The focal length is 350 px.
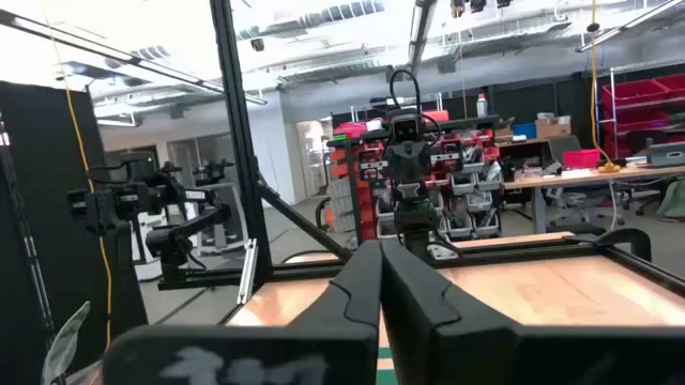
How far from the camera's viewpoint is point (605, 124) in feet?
11.170

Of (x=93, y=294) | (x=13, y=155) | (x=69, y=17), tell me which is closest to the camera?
(x=13, y=155)

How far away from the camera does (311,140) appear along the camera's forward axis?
16.960ft

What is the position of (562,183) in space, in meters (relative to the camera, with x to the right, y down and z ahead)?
(1.329, -0.068, 2.086)

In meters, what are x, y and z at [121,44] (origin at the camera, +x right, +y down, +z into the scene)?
(-2.558, -1.730, 3.939)

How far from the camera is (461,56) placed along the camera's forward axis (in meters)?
4.622

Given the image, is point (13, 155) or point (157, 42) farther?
point (157, 42)

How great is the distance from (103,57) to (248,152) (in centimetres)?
441.0

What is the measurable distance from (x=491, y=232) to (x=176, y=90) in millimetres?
4651

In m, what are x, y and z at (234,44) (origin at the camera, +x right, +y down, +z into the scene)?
(-0.242, -0.335, 0.767)

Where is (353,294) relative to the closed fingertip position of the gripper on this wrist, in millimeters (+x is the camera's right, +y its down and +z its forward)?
(-9, 1, -41)

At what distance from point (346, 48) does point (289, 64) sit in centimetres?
81.2

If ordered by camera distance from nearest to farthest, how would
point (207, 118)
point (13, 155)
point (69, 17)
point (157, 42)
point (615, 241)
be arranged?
1. point (615, 241)
2. point (13, 155)
3. point (69, 17)
4. point (157, 42)
5. point (207, 118)

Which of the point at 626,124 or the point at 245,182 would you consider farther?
the point at 626,124

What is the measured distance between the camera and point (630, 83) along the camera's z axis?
131.67 inches

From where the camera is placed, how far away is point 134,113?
5.029m

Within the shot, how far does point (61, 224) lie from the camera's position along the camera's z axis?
1.976 metres

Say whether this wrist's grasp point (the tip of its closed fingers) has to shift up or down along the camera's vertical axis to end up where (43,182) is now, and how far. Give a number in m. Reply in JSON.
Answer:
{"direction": "up", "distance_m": 0.087}

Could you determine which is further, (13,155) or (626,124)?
(626,124)

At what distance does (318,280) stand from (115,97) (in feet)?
17.714

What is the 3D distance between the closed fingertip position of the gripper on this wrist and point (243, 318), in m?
0.599

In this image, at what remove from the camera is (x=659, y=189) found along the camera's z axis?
3.418 metres

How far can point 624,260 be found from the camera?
62.7 centimetres

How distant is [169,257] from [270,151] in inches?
173.67

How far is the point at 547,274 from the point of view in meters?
0.635

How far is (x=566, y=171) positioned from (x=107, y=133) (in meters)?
5.759

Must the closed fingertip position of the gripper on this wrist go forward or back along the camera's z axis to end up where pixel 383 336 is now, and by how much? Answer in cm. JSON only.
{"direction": "forward", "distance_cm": 39.2}
